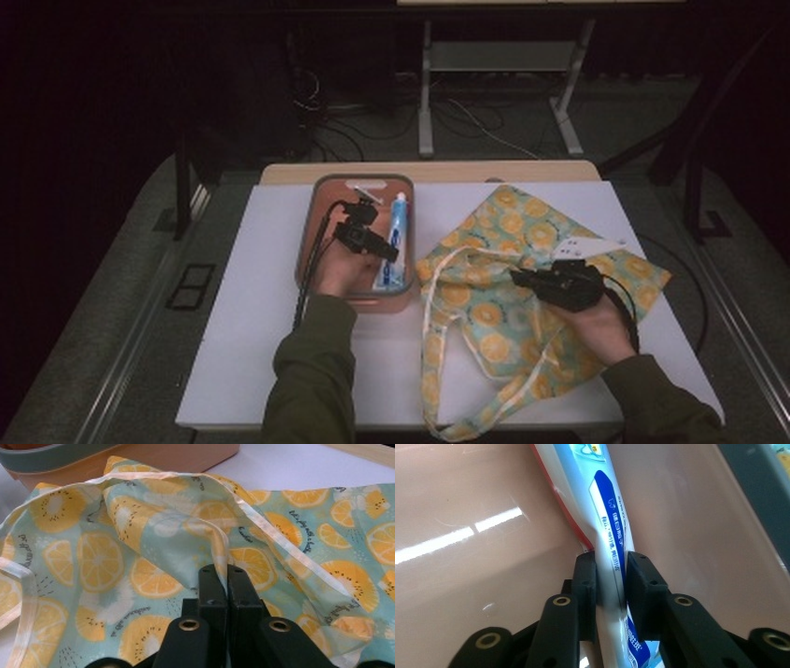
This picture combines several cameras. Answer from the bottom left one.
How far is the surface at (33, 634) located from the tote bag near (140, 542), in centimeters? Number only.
10.7
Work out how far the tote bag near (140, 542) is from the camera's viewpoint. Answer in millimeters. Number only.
128
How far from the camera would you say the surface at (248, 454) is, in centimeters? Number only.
33.6
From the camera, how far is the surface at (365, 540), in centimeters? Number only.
21.8
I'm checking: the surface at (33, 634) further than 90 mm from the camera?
Yes.
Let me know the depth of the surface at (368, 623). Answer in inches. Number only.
6.4
